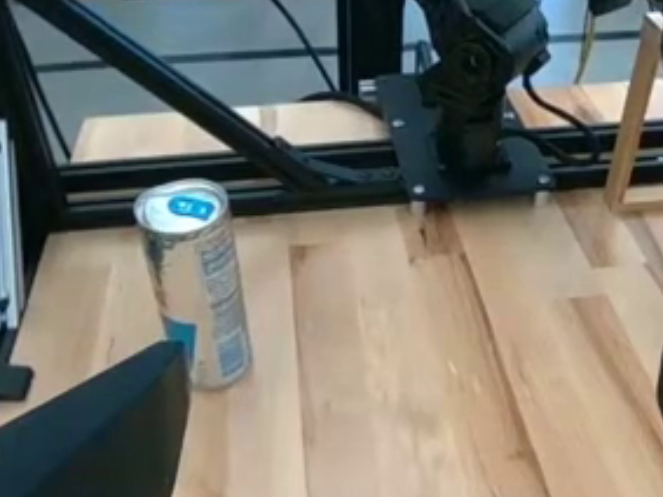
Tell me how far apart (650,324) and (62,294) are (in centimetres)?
42.8

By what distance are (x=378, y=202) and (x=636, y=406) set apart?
26.6 cm

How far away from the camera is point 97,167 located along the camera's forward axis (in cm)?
66.2

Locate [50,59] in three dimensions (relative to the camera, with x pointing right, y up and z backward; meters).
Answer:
(-0.972, 0.655, -2.656)

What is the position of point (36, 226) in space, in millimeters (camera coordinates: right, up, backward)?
(-235, 18, -615)

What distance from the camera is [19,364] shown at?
1.679 ft

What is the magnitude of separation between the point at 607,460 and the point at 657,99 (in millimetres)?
423

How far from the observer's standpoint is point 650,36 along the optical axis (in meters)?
0.532

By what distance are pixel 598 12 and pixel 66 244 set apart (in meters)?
0.443

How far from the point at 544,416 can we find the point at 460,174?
0.766ft

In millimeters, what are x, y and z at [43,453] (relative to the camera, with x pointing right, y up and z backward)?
(-27, -19, -72)

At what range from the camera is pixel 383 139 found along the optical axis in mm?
682

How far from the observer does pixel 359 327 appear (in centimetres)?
53.7

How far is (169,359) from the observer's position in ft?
0.328

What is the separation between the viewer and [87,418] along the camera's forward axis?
80mm

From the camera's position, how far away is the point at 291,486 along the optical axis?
44.2 centimetres

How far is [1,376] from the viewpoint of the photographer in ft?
1.648

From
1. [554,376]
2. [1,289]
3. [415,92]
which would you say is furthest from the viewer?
[415,92]

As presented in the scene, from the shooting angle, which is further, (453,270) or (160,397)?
(453,270)

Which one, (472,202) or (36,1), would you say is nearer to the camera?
(36,1)

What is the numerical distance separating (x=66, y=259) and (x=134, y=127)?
192 millimetres

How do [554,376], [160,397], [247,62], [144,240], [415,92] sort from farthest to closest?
[247,62]
[415,92]
[554,376]
[144,240]
[160,397]

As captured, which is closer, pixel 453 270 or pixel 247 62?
pixel 453 270
